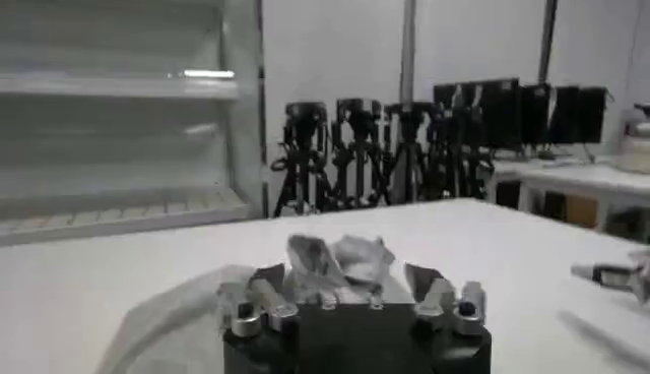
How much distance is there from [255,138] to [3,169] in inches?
32.62

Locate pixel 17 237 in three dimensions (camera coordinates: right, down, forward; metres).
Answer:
(-0.742, 0.110, 0.802)

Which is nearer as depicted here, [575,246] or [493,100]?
[575,246]

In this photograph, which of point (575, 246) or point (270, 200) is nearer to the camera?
point (575, 246)

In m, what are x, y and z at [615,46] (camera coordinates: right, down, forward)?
(2.381, -1.191, 2.738)

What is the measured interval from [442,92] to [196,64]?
1426 mm

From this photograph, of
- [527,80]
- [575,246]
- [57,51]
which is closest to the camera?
[575,246]

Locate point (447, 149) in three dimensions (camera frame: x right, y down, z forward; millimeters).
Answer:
(593, -202, 1634)

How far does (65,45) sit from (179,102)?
380mm

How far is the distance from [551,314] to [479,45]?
226.2cm

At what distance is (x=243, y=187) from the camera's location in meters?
1.15

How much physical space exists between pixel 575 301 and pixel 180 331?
42.7 cm

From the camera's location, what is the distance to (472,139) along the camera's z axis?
1.56 meters

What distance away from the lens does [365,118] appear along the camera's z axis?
136.2 cm

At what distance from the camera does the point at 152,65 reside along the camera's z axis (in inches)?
48.30

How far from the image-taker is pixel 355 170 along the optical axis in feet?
4.57

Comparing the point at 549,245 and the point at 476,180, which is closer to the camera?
the point at 549,245

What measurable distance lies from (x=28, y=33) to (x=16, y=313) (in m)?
1.12

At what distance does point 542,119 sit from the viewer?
169.3 centimetres

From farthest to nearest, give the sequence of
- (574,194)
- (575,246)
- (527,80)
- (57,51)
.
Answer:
(527,80) > (574,194) > (57,51) > (575,246)

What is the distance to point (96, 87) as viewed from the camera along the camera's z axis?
0.85 meters

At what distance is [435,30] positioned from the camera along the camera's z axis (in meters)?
2.03

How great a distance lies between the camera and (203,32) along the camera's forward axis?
128.5 cm
